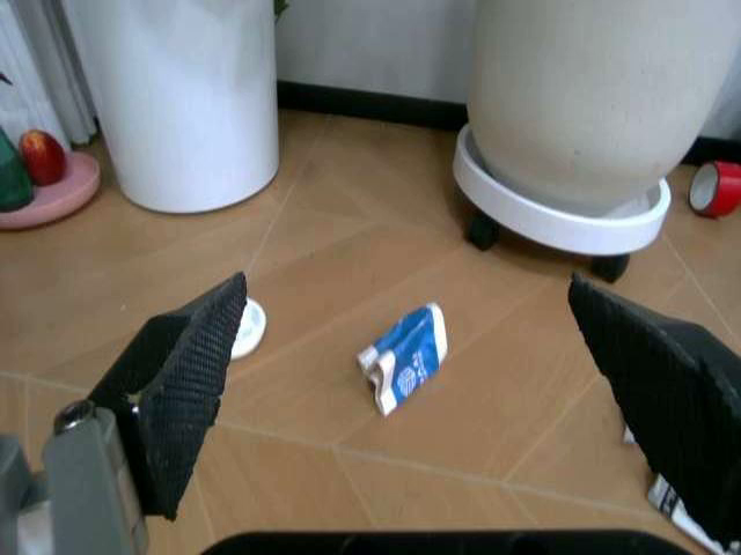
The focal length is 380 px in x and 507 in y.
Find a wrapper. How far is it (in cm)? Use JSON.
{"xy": [405, 359], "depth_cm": 47.7}
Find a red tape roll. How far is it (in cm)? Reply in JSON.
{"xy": [717, 186], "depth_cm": 78.3}
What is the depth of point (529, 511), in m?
0.406
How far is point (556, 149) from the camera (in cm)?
56.4
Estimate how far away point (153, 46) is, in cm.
59.4
